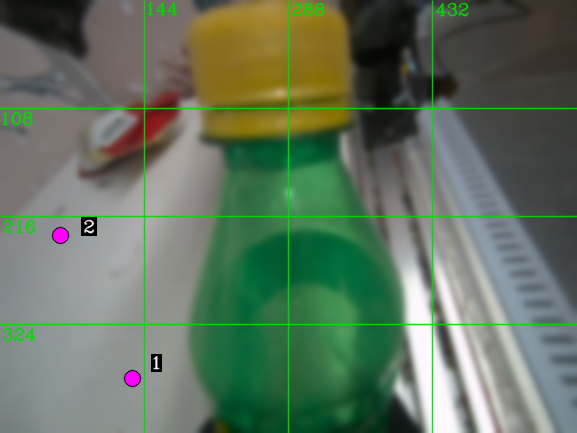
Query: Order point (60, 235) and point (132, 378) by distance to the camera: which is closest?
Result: For point (60, 235) versus point (132, 378), closer to the camera is point (132, 378).
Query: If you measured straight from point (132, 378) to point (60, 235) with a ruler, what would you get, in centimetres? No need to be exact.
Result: The estimated distance from point (60, 235) to point (132, 378) is 34 cm.
